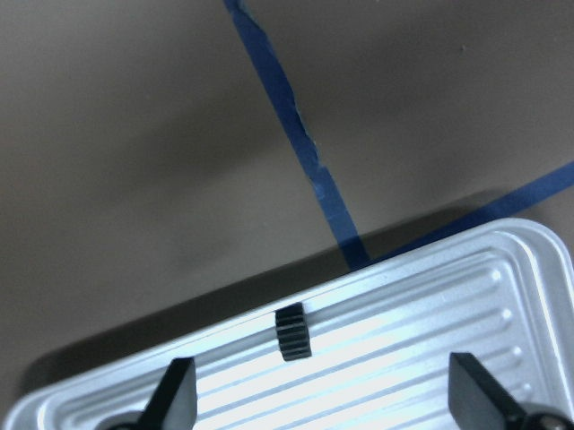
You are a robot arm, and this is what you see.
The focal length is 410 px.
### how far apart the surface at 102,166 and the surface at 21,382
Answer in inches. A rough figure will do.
Just about 4 inches.

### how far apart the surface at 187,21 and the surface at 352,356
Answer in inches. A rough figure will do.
Just about 6 inches.

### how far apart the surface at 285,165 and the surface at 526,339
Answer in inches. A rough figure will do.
Just about 5 inches.

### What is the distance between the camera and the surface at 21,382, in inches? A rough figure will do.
I'd say 7 inches.

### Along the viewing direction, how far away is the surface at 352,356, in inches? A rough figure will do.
It's about 7 inches away.

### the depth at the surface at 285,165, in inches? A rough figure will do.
It's 7 inches away.

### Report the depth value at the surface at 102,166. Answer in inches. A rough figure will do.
7 inches.

